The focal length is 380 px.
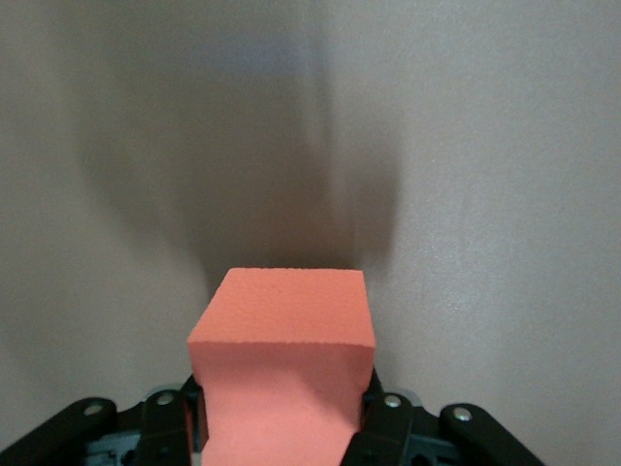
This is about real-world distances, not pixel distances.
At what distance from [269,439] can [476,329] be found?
11.2 centimetres

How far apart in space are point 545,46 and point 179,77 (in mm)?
146

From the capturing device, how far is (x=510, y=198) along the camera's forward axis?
0.161m

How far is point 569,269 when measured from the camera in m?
0.168

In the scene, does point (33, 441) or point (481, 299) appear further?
point (481, 299)

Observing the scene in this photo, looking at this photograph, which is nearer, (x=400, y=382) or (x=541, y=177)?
(x=541, y=177)

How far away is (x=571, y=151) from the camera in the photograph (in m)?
0.152

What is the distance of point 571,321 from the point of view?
0.175 metres

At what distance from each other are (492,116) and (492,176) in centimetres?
2.4

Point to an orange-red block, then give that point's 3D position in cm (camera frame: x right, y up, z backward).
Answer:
(281, 373), at (-1.0, -4.2, -11.6)

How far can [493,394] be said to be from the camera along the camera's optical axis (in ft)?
0.631

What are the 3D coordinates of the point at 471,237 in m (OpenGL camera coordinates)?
(0.070, 0.000, -0.168)

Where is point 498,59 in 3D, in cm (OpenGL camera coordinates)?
(7.2, 6.9, -14.4)

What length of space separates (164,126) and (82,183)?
51 millimetres

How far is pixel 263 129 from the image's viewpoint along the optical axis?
0.530ft

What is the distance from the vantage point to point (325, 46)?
0.149 meters

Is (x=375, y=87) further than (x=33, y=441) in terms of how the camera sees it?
Yes

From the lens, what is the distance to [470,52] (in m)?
0.145
